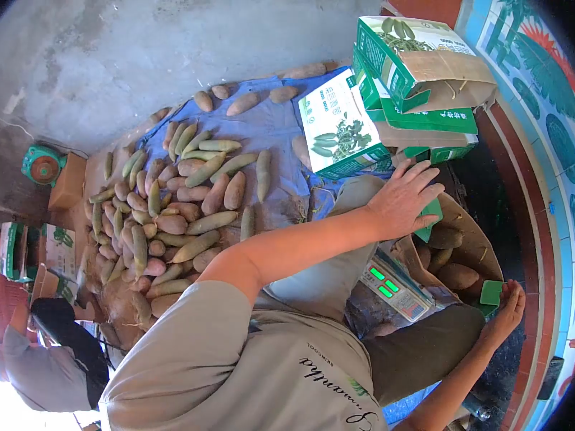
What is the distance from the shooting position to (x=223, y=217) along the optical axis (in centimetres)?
80.5

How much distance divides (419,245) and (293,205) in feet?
1.527

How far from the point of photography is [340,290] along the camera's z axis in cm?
39.6

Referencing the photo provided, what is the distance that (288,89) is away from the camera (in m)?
0.906

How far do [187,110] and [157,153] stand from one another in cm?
28.1

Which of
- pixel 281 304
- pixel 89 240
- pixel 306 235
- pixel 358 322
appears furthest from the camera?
pixel 89 240

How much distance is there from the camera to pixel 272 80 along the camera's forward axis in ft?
3.163

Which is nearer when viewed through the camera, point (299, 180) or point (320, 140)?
point (320, 140)

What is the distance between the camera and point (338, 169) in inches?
28.72

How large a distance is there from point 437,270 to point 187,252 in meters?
0.838

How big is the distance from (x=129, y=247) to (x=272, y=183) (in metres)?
0.616

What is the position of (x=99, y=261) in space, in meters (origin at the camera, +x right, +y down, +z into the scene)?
(-0.922, 0.222, 0.779)

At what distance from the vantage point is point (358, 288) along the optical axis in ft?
2.414

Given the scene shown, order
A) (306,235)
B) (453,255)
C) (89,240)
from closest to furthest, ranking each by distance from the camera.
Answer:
(306,235)
(453,255)
(89,240)

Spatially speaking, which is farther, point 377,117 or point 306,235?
point 377,117

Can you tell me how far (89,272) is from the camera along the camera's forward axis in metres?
0.795

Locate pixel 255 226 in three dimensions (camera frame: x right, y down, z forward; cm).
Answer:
(-11.9, 4.1, 81.4)

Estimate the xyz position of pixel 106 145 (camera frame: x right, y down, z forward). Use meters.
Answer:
(-1.118, -0.460, 0.990)

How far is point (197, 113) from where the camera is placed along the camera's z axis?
99.5 cm

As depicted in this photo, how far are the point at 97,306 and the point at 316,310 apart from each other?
1.086 m

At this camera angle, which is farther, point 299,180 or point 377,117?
point 299,180

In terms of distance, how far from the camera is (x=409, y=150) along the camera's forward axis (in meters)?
0.627

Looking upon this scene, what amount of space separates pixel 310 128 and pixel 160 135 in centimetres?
79.3
